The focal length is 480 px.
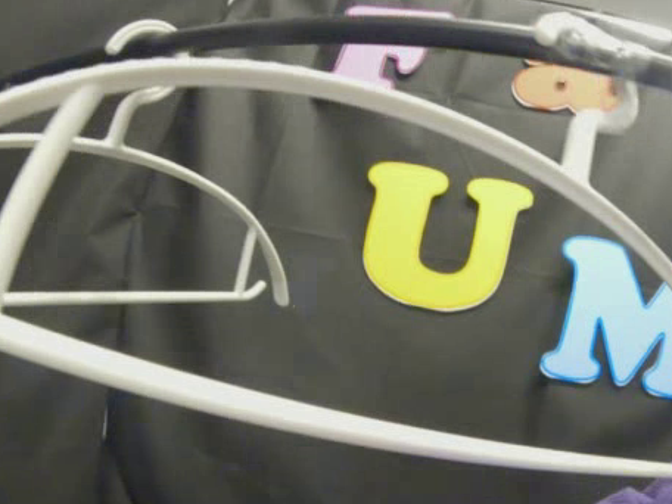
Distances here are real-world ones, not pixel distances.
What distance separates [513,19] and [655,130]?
1.538ft

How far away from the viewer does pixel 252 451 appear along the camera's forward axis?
31.74 inches

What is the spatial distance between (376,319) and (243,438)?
36.4 cm

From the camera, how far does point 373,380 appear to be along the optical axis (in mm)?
822

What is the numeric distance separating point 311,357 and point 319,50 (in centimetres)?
81.7

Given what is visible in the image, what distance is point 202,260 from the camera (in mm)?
937

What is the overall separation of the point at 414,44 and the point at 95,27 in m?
1.000

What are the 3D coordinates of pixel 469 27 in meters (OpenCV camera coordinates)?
(0.053, -0.115, 0.181)

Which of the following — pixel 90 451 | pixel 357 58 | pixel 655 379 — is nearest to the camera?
pixel 655 379

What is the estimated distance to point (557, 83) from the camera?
923 millimetres

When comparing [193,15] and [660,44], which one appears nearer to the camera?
[660,44]

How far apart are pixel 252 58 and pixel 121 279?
665 millimetres

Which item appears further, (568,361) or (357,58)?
(357,58)

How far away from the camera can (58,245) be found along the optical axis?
820 millimetres

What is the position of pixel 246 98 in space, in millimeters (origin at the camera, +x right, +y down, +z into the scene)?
(-218, -415, 1046)

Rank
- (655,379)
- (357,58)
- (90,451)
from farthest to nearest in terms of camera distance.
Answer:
1. (357,58)
2. (90,451)
3. (655,379)

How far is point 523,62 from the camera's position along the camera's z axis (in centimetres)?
95.9

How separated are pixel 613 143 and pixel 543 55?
2.819ft

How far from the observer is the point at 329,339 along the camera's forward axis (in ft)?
2.830

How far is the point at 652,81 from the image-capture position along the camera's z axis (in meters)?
0.150

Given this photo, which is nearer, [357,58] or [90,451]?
[90,451]

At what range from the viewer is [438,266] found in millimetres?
877

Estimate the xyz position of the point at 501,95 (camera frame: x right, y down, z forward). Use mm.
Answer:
(347, -409, 949)
